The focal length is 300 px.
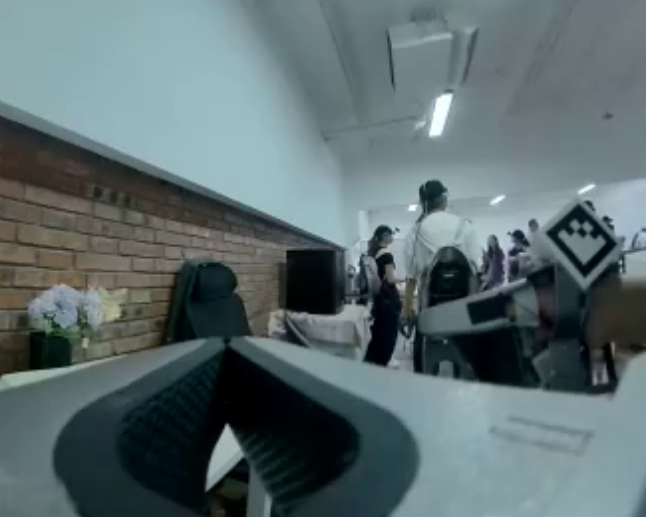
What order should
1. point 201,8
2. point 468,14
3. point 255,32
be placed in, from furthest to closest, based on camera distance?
point 468,14 > point 255,32 > point 201,8

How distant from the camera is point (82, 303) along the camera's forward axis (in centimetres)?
55.5

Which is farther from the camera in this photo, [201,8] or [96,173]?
[201,8]

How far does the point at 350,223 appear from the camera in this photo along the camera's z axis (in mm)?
4969

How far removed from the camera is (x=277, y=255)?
2378 mm

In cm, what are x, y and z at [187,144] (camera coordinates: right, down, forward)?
(-50.6, -43.5, 100.7)

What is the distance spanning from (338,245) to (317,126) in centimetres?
161.1

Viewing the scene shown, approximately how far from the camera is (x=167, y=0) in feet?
2.600

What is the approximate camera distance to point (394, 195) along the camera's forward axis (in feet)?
15.421

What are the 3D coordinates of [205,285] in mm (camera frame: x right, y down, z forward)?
(-464, 124, 1170)

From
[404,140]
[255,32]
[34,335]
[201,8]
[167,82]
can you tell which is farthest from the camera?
[404,140]

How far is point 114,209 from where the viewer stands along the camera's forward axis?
83.1cm

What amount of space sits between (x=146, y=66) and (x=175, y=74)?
6.85 inches

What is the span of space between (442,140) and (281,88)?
10.258 ft

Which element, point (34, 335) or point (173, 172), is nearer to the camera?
point (34, 335)

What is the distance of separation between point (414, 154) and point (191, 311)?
4.350 m

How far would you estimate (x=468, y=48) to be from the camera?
2150mm

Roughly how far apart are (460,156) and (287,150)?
3.229m

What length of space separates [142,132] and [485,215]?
504.8 centimetres

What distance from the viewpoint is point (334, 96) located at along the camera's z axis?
10.761 feet

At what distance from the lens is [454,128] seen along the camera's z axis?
4.296 metres

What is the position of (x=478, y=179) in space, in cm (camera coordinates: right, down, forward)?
(231.2, -103.2, 436.9)

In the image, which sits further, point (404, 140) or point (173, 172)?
point (404, 140)
